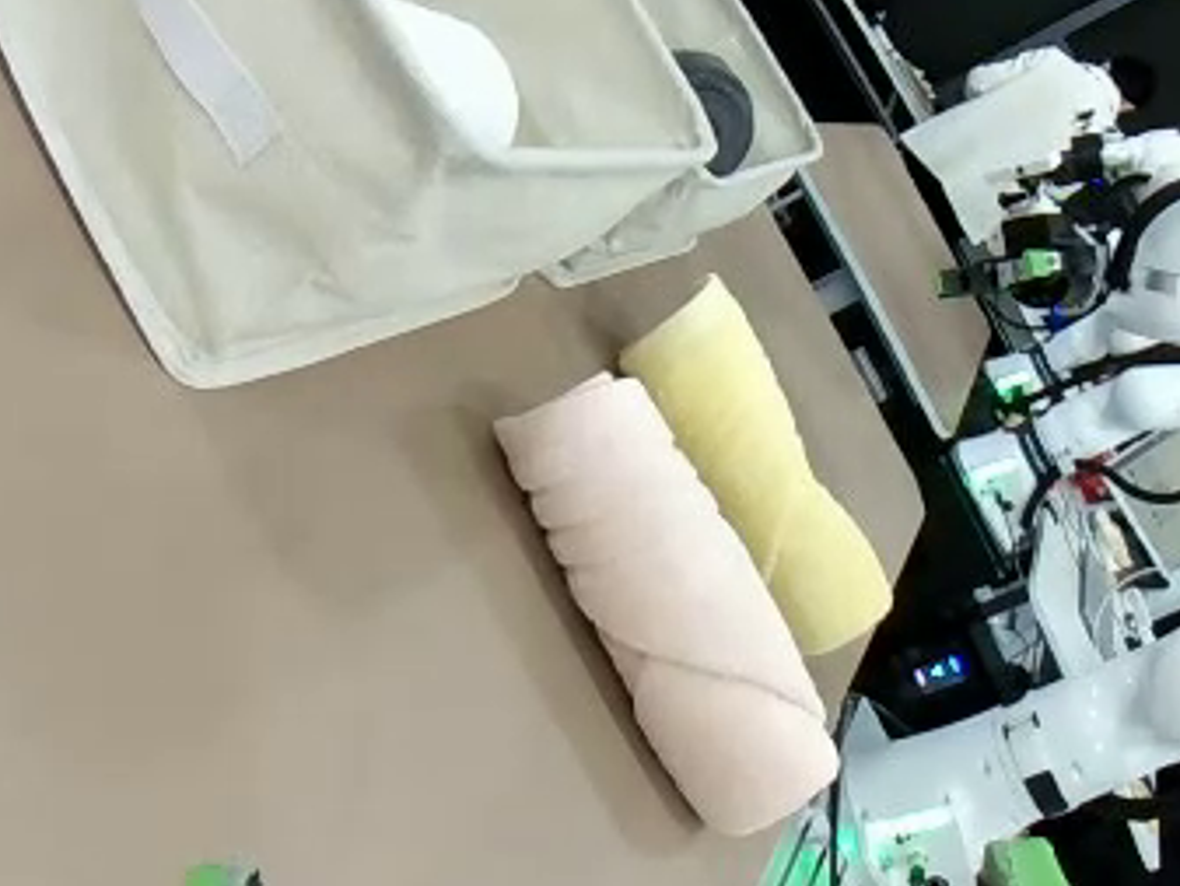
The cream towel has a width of 7.5 cm.
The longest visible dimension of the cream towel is 20.8 cm.
